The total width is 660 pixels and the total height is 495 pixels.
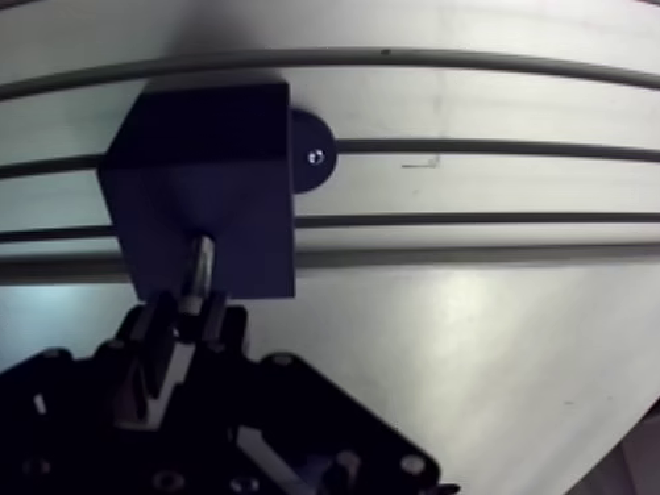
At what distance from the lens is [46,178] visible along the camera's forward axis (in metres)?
0.254

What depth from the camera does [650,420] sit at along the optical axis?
50.6 cm

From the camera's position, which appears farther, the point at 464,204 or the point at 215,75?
the point at 464,204

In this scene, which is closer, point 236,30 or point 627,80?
point 236,30

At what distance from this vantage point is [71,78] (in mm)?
224

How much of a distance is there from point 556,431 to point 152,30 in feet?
1.721

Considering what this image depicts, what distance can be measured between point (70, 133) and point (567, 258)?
12.45 inches

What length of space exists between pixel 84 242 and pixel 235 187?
0.154m

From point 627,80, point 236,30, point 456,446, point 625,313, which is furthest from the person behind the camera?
point 456,446

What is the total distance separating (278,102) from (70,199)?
0.143 m

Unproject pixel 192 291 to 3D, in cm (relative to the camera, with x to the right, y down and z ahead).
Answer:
(-4.9, 1.6, 17.5)

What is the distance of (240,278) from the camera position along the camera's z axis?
0.710 feet

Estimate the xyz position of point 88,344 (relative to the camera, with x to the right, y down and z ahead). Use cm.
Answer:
(-17.8, 7.2, 34.1)

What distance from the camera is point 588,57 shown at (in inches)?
8.95

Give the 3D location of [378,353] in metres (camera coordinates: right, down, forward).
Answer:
(0.036, 0.077, 0.365)

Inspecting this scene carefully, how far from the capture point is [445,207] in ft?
0.950

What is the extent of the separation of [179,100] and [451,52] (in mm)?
134

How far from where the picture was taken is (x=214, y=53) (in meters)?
0.220

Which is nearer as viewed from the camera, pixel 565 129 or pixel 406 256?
pixel 565 129

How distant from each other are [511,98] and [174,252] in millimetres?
184

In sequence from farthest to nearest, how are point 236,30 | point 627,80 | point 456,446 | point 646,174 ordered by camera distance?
point 456,446 → point 646,174 → point 627,80 → point 236,30

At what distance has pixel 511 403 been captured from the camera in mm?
432

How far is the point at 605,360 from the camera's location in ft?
1.312
